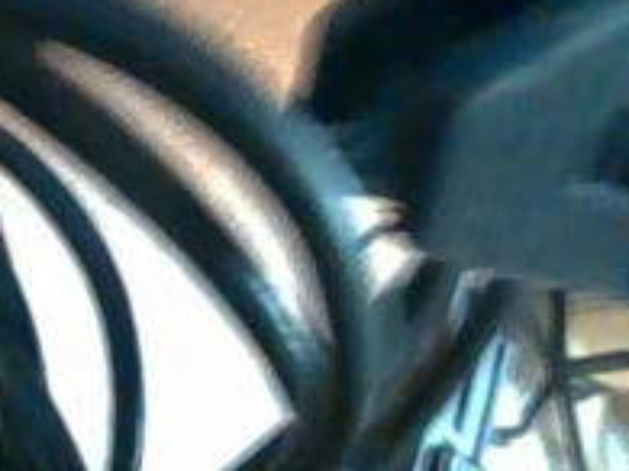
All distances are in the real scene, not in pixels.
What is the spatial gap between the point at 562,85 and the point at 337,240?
0.076 ft

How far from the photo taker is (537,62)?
0.289 ft

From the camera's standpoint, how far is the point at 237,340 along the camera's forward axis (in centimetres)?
40.9

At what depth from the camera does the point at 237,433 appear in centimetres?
39.5

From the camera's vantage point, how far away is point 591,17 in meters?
0.089

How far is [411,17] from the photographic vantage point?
93mm

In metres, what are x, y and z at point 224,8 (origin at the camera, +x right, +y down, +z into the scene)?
(-0.041, -0.097, 0.461)

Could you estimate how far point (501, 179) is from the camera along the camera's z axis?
9.4cm

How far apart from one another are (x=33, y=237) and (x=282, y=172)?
0.256 m

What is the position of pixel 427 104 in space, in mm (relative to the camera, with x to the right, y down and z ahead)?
(9, -10, 88)

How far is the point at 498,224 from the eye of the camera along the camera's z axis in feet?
0.318

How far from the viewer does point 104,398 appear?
343 mm

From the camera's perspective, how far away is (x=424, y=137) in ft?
0.293

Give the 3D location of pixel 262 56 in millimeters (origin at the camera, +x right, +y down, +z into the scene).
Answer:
(-25, -79, 476)
